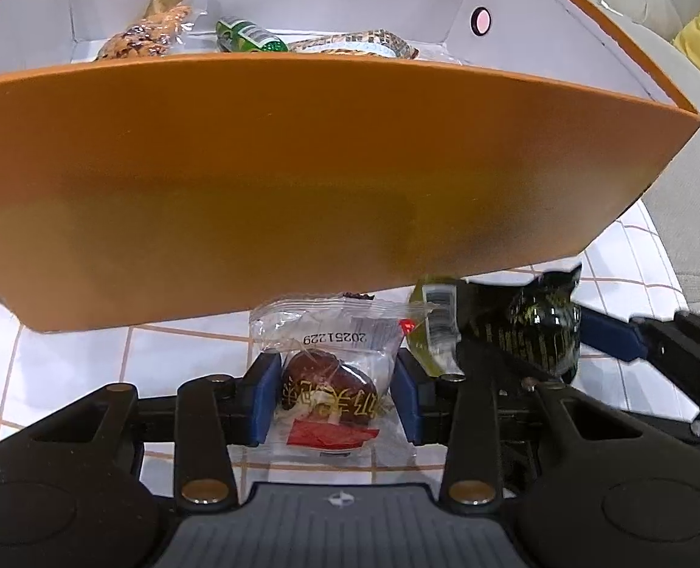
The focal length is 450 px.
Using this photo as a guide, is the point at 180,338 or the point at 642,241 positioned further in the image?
the point at 642,241

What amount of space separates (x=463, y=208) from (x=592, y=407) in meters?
0.09

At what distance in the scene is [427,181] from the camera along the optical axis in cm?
13.4

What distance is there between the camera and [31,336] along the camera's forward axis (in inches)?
5.74

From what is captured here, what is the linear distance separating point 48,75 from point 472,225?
5.81 inches

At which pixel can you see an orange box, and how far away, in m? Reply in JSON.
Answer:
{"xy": [241, 187], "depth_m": 0.112}

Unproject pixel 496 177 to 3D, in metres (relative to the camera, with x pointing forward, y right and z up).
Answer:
(0.143, 0.049, 0.035)

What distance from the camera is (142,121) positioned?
84mm

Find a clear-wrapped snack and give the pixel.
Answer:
[329, 387]

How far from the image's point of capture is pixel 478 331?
158 mm

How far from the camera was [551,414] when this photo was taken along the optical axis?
0.08 m

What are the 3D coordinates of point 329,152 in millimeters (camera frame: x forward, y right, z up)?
(111, -5, 33)

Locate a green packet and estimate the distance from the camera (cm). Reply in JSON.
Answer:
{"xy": [247, 36], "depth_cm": 21.5}

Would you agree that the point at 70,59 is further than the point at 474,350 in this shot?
Yes

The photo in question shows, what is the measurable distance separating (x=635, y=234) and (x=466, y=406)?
26.5 centimetres

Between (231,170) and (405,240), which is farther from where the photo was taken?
(405,240)

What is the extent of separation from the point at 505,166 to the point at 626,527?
0.12 metres

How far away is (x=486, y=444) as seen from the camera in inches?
2.99

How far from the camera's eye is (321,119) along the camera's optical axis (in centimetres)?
10.0

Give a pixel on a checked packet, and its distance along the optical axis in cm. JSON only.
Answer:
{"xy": [357, 42], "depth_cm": 20.9}

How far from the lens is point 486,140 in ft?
0.41
